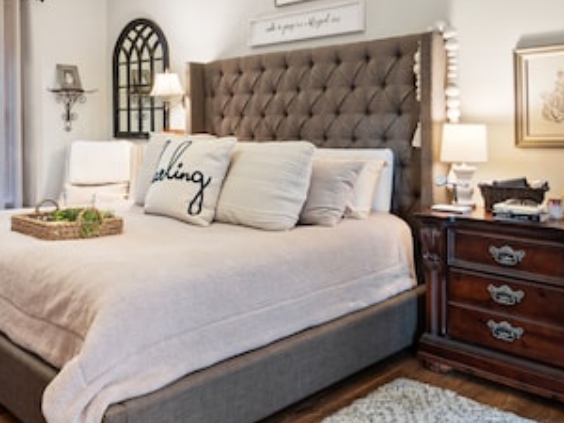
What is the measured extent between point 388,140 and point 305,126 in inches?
22.8

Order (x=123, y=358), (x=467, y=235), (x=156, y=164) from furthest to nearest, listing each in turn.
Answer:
(x=156, y=164)
(x=467, y=235)
(x=123, y=358)

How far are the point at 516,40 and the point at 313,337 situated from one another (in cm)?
181

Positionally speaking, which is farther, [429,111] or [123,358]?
[429,111]

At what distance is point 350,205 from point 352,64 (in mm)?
935

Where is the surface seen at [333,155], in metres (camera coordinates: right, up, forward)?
(0.29, 0.33, 3.44)

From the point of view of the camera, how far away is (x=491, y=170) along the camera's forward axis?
10.6 ft

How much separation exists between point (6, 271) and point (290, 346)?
1.15 metres

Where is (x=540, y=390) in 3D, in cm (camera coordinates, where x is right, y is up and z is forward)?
(104, -72, 266)

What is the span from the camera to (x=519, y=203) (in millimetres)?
2767

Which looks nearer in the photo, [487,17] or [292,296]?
[292,296]

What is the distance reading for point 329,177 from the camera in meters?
2.95

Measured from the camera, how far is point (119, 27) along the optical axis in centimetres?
517

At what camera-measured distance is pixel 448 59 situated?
10.6ft

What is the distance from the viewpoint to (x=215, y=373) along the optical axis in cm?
209

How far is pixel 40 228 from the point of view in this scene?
2.48 metres

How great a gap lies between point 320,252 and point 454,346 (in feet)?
2.68

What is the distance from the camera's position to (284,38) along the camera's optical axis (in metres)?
3.93

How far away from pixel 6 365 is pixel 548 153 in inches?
102

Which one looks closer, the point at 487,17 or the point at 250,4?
the point at 487,17

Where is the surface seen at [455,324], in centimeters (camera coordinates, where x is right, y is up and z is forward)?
(78, -50, 289)

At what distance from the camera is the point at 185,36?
15.1 feet

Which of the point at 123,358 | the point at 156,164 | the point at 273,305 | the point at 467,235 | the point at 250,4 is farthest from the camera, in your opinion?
the point at 250,4
